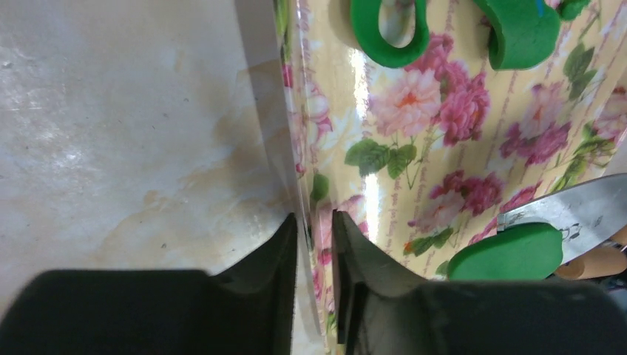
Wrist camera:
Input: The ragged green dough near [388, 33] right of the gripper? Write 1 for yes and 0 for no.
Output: 1
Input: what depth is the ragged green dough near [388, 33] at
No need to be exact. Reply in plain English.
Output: In camera coordinates, the ragged green dough near [388, 33] has a depth of 11 cm.
